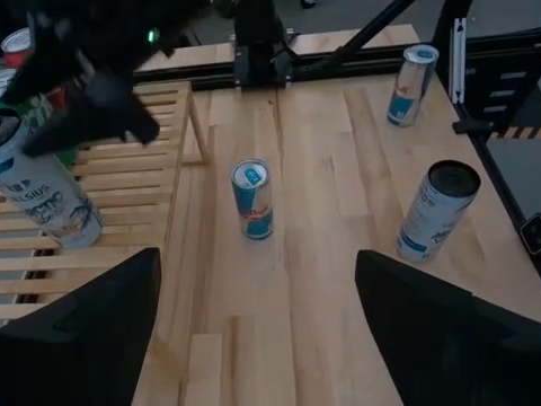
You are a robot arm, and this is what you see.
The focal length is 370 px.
Across the image, toward the green can @ <41, 107>, which way does the blue-and-silver can @ <250, 173> need to go? Left or right?
Left

Is the blue-and-silver can @ <250, 173> under 2.8 cm across? Return a boolean.
False

If the robot picked up the green can @ <41, 107> and carried it over to the blue-and-silver can @ <250, 173>, would it move up or down in the image?
Down

